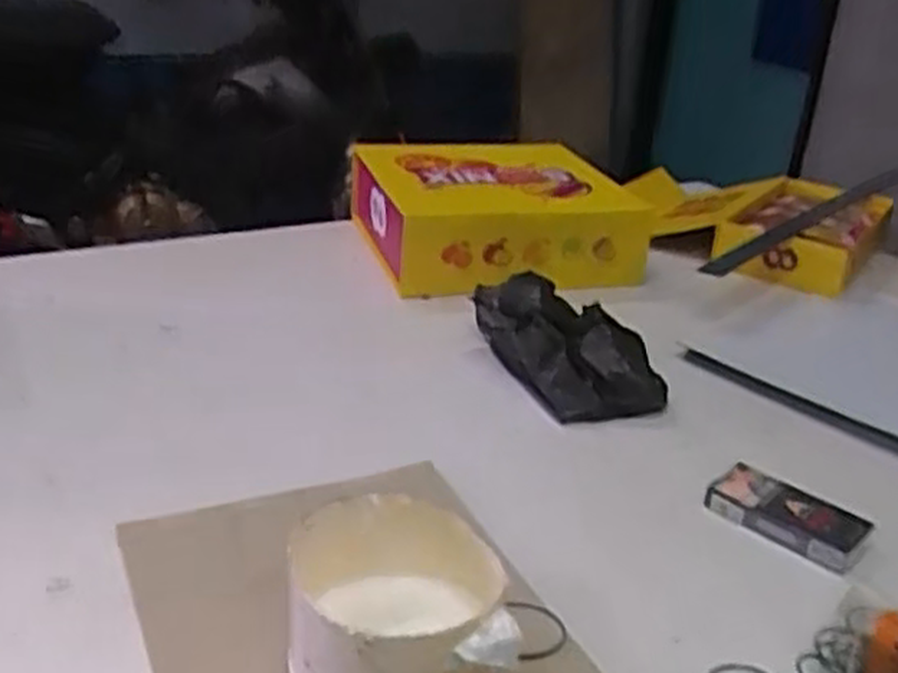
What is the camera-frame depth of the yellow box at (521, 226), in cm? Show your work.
Edges: (350, 211), (654, 213)
Real size across the line of sight: about 34.1 cm
Apparent size = sqrt((654 - 350)^2 + (213 - 211)^2) = 304 px
Focal length: about 930 px
Distance from the camera = focal length * real size / apparent size = 930 * 34.1 / 304 = 104.3 cm
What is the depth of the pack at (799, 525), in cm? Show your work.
Edges: (710, 482), (861, 555)
Real size across the line of sight: about 11.0 cm
Apparent size = sqrt((861 - 710)^2 + (555 - 482)^2) = 168 px
Distance from the camera = focal length * real size / apparent size = 930 * 11.0 / 168 = 60.9 cm
